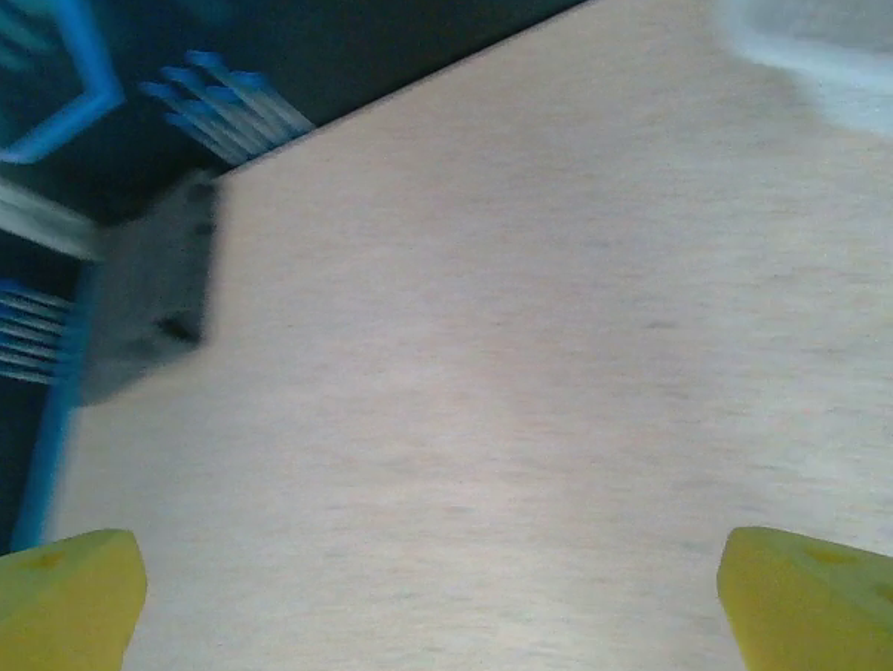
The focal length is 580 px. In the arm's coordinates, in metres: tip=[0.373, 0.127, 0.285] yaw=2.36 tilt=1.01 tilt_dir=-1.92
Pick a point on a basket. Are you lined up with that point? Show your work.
Basket: at (809, 24)
Spot straight below the gripper: (720, 582)
Error right in the picture ≈ 0.105 m
Error up in the picture ≈ 0.262 m
Picture right, in the arm's axes = (cos(yaw), sin(yaw)) = (cos(2.36), sin(2.36)) = (-0.710, 0.704)
Picture up, in the arm's axes = (-sin(yaw), cos(yaw)) = (-0.704, -0.710)
Move = error right * picture right + error up * picture up = 0.105 * (-0.710, 0.704) + 0.262 * (-0.704, -0.710) = (-0.259, -0.112) m
Goal = tip + move = (0.373, 0.127) + (-0.259, -0.112) = (0.114, 0.015) m
Distance to move = sqrt((-0.259)^2 + (-0.112)^2) = 0.282 m
Lined up (within 0.02 m)? 0.282 >= 0.02, so no
